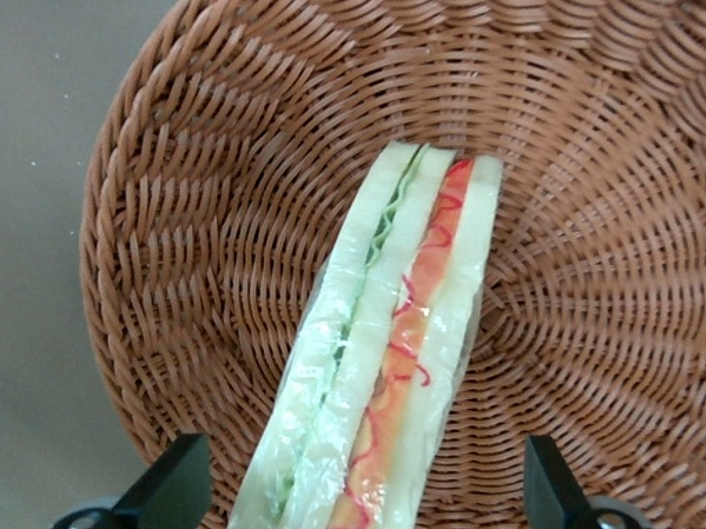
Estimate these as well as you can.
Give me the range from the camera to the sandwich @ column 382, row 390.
Approximately 6.0 in
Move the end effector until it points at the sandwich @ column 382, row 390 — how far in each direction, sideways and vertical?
Right: 0.1 in, up: 0.8 in
